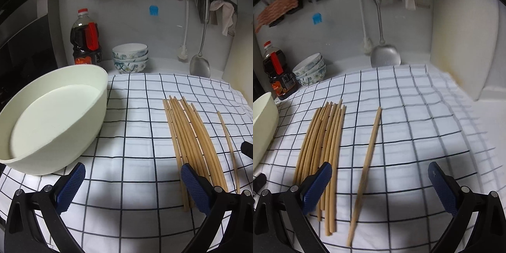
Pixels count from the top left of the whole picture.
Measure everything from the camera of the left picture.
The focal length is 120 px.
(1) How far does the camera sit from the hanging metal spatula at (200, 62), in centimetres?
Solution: 32.1 cm.
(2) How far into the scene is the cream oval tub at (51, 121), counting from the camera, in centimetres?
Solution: 21.0 cm.
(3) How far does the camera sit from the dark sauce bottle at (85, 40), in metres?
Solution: 0.282 m.
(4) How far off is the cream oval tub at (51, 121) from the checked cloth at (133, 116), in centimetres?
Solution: 16.9 cm.
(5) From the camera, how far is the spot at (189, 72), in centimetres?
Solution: 41.4 cm.
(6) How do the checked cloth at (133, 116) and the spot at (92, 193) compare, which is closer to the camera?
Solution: The spot at (92, 193).
